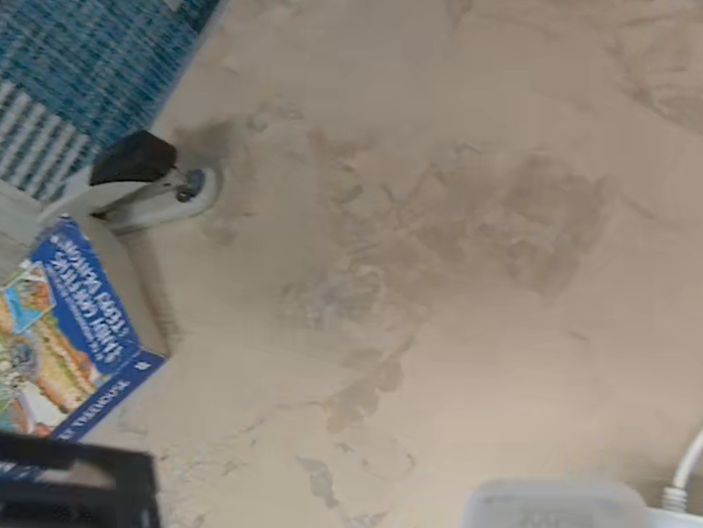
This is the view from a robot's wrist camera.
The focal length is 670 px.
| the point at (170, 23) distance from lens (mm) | 749 |
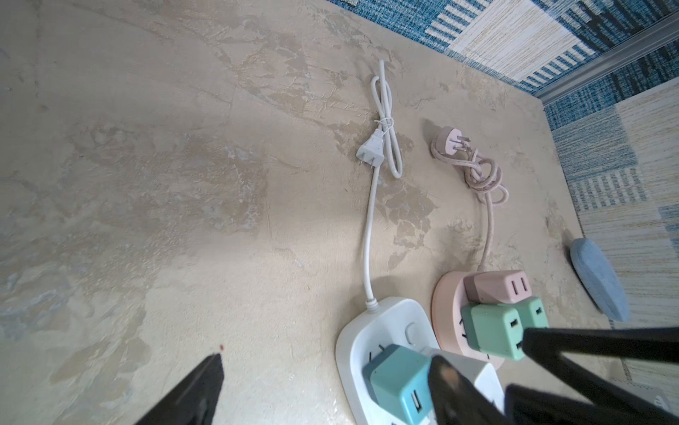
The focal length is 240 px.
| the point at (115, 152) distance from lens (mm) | 183 |
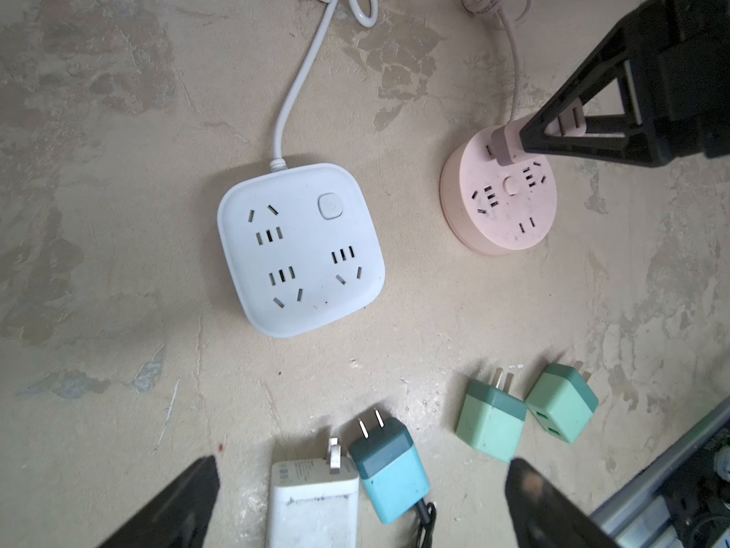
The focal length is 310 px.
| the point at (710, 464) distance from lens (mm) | 322 |
